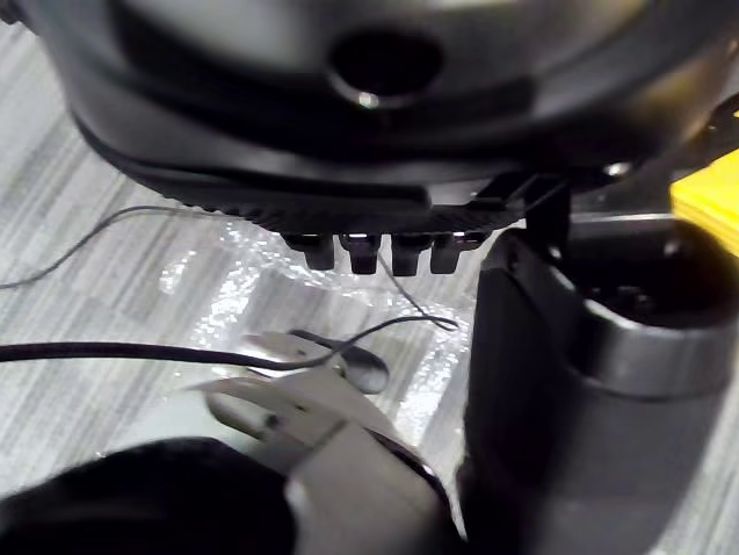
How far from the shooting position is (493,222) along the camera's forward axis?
7.8cm

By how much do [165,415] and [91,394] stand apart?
2.276 ft

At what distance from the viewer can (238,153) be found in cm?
5.5

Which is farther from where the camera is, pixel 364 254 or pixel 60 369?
pixel 60 369

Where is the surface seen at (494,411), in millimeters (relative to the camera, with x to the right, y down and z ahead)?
(34, 36, 90)

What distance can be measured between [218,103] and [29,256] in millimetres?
892

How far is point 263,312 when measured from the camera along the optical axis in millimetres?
646

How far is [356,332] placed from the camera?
63.7cm

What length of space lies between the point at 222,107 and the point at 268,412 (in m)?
0.112

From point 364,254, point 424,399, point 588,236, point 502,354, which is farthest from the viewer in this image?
point 424,399

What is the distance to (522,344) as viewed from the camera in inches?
3.10

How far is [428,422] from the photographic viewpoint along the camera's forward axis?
2.008 ft

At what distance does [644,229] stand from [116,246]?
0.807 meters

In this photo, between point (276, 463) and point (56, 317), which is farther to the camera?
point (56, 317)

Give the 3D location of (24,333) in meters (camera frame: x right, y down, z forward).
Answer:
(-0.640, 0.105, 0.662)

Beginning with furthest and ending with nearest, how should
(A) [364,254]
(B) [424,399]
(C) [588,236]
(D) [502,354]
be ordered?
(B) [424,399] > (A) [364,254] > (D) [502,354] > (C) [588,236]

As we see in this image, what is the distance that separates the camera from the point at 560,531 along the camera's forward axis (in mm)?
81

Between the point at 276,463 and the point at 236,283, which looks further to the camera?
the point at 236,283

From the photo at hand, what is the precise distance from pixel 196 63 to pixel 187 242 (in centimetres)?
70.1

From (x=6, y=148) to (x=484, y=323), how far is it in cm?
102.9

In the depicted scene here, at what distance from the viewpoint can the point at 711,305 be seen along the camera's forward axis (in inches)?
2.42

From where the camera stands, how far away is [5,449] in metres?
0.634

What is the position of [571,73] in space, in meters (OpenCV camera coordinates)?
(0.025, -0.025, 0.042)
